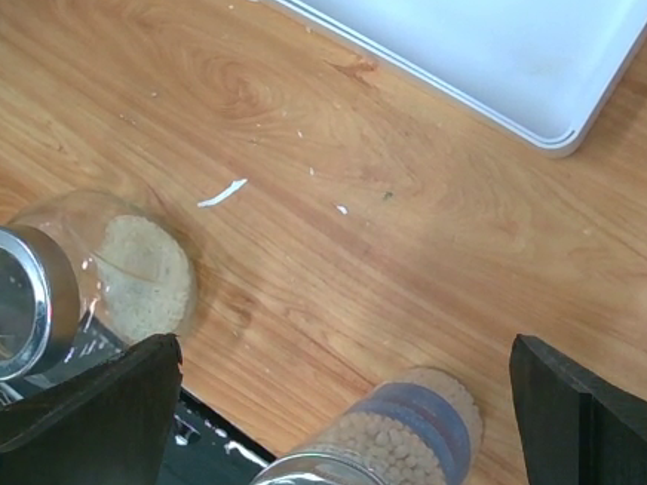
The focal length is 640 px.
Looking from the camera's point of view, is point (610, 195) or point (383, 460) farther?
point (610, 195)

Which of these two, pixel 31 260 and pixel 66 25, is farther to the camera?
pixel 66 25

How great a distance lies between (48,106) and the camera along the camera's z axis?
16.05 inches

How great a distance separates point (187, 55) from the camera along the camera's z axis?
0.37 metres

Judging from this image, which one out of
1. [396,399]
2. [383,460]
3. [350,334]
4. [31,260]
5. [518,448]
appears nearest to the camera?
[383,460]

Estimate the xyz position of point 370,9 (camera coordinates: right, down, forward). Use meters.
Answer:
(0.024, -0.117, 0.323)

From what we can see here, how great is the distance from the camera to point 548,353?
4.87 inches

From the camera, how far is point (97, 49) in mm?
393

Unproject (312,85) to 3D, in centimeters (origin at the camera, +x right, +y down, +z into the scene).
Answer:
(-0.5, -8.2, 33.9)

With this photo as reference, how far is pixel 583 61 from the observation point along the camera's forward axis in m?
0.28

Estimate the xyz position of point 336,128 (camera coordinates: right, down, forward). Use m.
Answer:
(0.007, -0.059, 0.334)

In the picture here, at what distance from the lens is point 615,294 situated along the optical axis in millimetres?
282

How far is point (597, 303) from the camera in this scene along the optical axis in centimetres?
28.5

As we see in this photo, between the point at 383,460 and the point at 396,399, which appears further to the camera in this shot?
the point at 396,399

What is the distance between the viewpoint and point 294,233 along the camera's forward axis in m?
0.34

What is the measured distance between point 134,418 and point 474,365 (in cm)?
21.7

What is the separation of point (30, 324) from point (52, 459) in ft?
0.69

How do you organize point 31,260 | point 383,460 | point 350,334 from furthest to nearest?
1. point 350,334
2. point 31,260
3. point 383,460

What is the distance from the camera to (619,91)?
0.28m

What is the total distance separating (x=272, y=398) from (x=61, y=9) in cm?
26.7

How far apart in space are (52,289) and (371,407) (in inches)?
5.64

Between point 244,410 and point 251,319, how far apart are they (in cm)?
5.2

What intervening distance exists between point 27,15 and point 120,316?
221 millimetres
